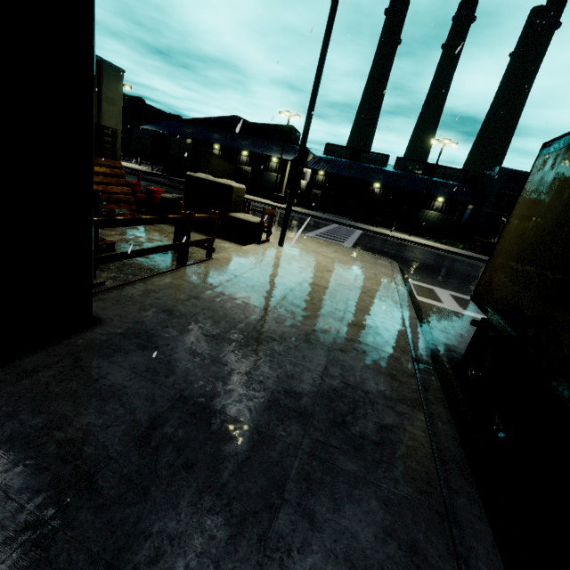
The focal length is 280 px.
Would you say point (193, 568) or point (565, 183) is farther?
point (565, 183)

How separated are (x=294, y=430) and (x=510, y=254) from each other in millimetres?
4441

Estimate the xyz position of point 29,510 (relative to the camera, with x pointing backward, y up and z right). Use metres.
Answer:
(-1.71, -1.36, -1.53)

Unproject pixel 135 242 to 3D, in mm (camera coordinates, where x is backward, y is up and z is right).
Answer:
(-7641, 1134, -3999)

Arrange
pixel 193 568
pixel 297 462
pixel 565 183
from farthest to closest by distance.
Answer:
pixel 565 183, pixel 297 462, pixel 193 568

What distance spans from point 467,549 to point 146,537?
7.21 ft

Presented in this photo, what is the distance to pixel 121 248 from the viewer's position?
6.98 m

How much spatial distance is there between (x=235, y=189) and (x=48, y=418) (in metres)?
8.77

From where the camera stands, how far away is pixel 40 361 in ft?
9.28

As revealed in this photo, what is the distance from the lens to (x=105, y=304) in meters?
4.10

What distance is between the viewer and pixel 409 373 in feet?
13.8

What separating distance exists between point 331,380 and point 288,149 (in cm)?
4180

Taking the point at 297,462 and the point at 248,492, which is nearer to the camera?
the point at 248,492

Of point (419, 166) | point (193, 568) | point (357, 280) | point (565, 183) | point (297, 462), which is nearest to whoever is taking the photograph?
point (193, 568)

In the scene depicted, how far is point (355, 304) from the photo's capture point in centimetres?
655

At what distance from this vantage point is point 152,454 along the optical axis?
86.7 inches

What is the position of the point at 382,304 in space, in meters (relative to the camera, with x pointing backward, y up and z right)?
(-7.00, -0.47, 2.40)

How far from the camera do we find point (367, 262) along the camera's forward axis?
1177 centimetres

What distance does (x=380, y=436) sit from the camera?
2.91 metres

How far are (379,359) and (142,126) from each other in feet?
165

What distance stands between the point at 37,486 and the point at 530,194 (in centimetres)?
681

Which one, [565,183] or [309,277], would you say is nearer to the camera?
[565,183]

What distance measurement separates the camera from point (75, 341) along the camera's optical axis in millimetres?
3211
